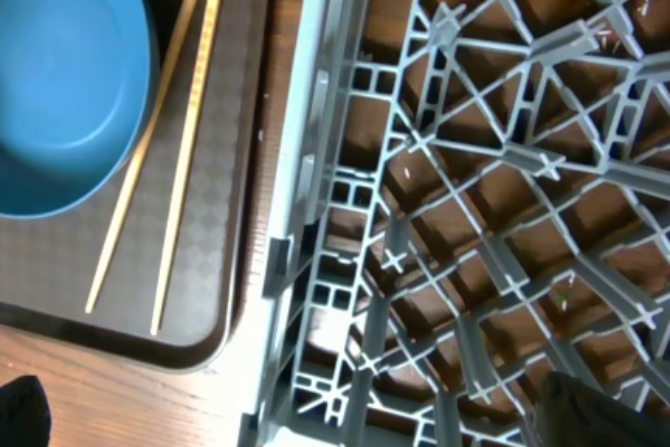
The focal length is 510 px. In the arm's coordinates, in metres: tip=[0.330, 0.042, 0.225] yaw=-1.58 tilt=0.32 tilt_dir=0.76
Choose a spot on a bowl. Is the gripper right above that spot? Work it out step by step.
Bowl: at (14, 47)
Going straight down, the gripper lands at: (365, 218)
Gap right in the image ≈ -0.246 m
Gap up in the image ≈ 0.109 m
Image right, in the arm's axes = (cos(yaw), sin(yaw)) = (cos(-1.58), sin(-1.58)) = (-0.009, -1.000)
Image up, in the arm's axes = (-sin(yaw), cos(yaw)) = (1.000, -0.009)
Move = gap right · image right + gap up · image up = -0.246 · (-0.009, -1.000) + 0.109 · (1.000, -0.009) = (0.111, 0.245) m
Target = tip + move = (0.330, 0.042) + (0.111, 0.245) = (0.441, 0.287) m
Length of the move = √(0.111² + 0.245²) = 0.269 m
Lined up (within 0.02 m)? 0.269 ≥ 0.02, so no
